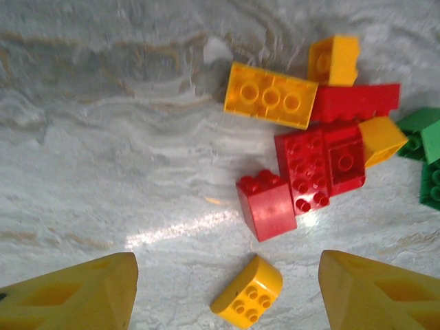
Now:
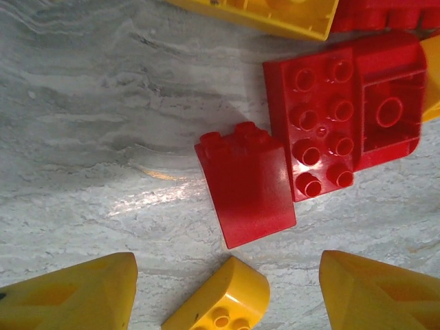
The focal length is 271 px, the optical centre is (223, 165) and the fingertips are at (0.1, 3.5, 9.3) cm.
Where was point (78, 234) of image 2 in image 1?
[165, 239]
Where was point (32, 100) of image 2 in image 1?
[152, 161]
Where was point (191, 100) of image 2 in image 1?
[234, 158]
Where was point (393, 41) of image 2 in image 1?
[344, 125]
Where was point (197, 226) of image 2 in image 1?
[235, 234]
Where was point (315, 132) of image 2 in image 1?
[305, 174]
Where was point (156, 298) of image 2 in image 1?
[208, 284]
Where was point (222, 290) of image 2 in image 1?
[251, 277]
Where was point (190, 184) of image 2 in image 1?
[232, 207]
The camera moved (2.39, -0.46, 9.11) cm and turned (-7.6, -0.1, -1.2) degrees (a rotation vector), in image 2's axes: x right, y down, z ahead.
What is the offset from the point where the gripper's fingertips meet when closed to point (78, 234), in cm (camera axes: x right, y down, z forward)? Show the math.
In image 1: (165, 239)
Lens distortion: small
Without the rotation = (165, 239) rotated by (7.6, 0.1, 1.2) degrees = (166, 200)
Shift in x = 166 − 78 = 88 px
Pixels from centre = 166 − 223 = -57 px
Depth = (focal length × move right − pixels from centre × move ahead) ÷ shift = (271 × 2.39 − (-57) × 9.11) ÷ 88 = (647.69 − (-519.27)) ÷ 88 = 1166.96 ÷ 88 = 13.3 cm
Right of the camera = (x − centre x) × depth ÷ focal length = (78 − 223) × 13.3 ÷ 271 = -7.1 cm
Down from the camera = (y − centre y) × depth ÷ focal length = (234 − 165) × 13.3 ÷ 271 = 3.4 cm
Offset = (right, down, depth) − fingertips = (-7.1, 3.4, 13.3) − (0.1, 3.5, 9.3) = (-7.2, -0.1, 4.0) cm
Between the fingers? no
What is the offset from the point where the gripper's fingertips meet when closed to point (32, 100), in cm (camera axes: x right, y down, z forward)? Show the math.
In image 1: (152, 161)
Lens distortion: small
Without the rotation = (152, 161) rotated by (7.6, 0.1, 1.2) degrees = (152, 123)
Shift in x = 152 − 32 = 120 px
Pixels from centre = 152 − 223 = -71 px
Depth = (focal length × move right − pixels from centre × move ahead) ÷ shift = (271 × 2.39 − (-71) × 9.11) ÷ 120 = (647.69 − (-646.81)) ÷ 120 = 1294.5 ÷ 120 = 10.8 cm
Right of the camera = (x − centre x) × depth ÷ focal length = (32 − 223) × 10.8 ÷ 271 = -7.6 cm
Down from the camera = (y − centre y) × depth ÷ focal length = (100 − 165) × 10.8 ÷ 271 = -2.6 cm
Offset = (right, down, depth) − fingertips = (-7.6, -2.6, 10.8) − (0.1, 3.5, 9.3) = (-7.7, -6.1, 1.5) cm
Between the fingers? no
